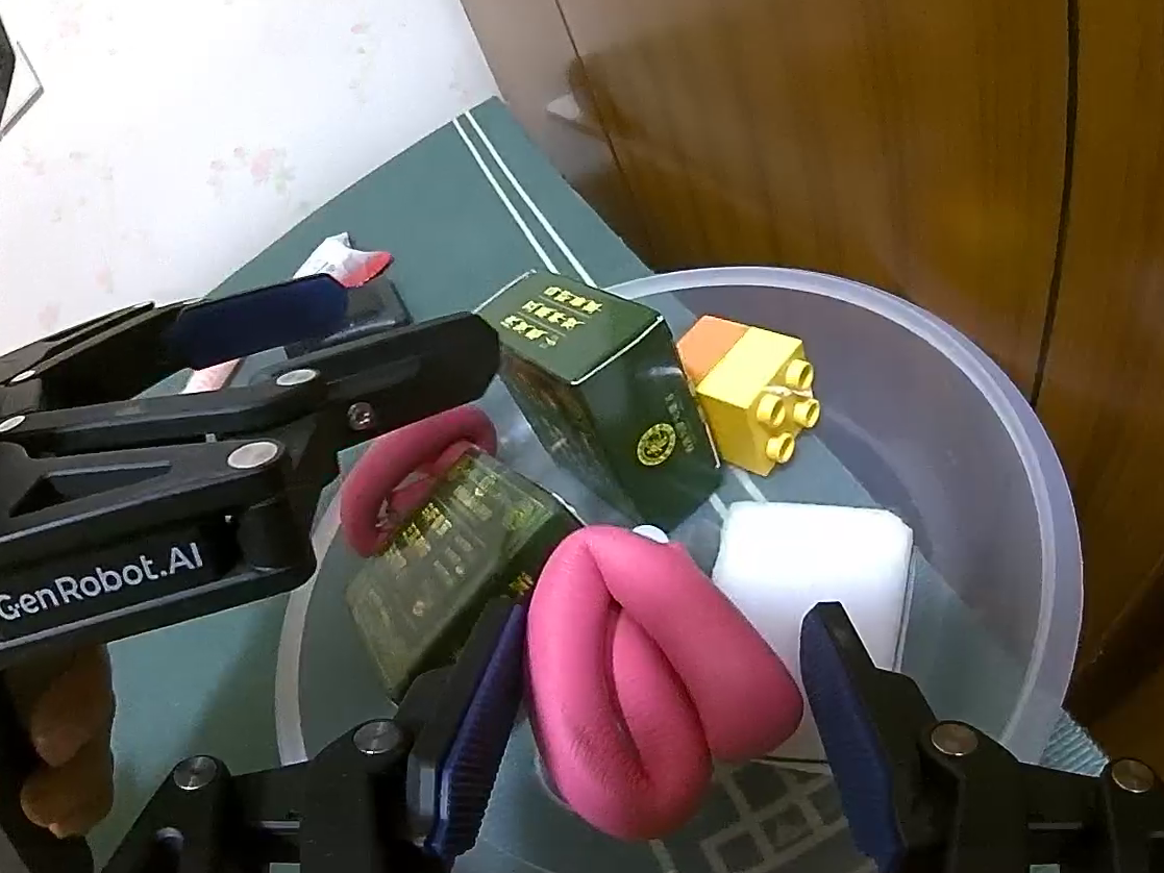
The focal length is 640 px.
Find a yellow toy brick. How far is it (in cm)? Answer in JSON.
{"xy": [753, 381], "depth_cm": 18.5}
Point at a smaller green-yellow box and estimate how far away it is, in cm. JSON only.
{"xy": [488, 527], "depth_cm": 15.6}
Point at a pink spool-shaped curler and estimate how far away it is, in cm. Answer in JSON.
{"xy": [655, 682], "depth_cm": 10.3}
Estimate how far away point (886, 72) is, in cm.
13.8
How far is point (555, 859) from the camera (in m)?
0.15
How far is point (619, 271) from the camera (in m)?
0.31
